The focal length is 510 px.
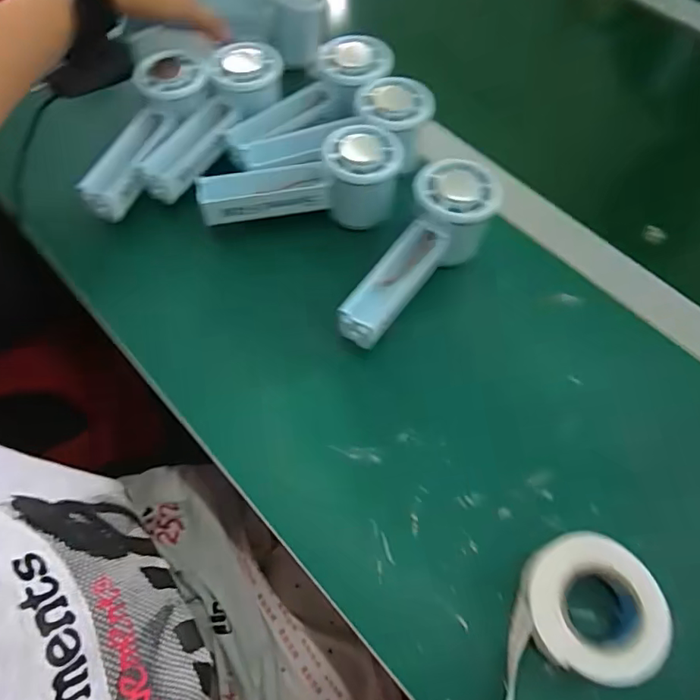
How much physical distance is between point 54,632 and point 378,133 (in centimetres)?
36.4

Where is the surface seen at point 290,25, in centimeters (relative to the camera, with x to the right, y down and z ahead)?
(-5.4, -29.4, 46.8)

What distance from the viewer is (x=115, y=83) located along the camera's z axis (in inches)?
17.09

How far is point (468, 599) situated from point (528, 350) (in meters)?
0.177

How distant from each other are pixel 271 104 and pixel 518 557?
38.9cm

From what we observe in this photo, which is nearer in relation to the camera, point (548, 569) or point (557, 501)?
point (548, 569)

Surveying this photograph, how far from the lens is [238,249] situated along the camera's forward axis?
1.426 feet

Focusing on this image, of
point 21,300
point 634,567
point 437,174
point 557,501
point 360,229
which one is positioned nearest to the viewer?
point 634,567

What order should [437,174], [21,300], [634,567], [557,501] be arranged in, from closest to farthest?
1. [634,567]
2. [557,501]
3. [437,174]
4. [21,300]

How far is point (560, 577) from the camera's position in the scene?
28.9 centimetres

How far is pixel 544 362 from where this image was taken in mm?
375

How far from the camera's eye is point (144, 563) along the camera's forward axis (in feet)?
0.884

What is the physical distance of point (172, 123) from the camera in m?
0.423

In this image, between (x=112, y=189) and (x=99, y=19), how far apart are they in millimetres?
126

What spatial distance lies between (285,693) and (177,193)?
41.6 centimetres

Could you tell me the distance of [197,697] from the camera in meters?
0.239

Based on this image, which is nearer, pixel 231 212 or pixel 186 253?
pixel 231 212

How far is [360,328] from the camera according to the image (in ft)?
1.108

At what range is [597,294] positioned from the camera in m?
0.391

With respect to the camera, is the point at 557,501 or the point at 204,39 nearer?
the point at 557,501

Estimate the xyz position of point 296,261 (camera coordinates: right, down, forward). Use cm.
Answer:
(-4.4, -7.4, 42.5)

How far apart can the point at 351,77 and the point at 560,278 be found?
0.232 m

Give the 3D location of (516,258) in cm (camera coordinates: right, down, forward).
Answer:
(12.9, -7.1, 40.5)
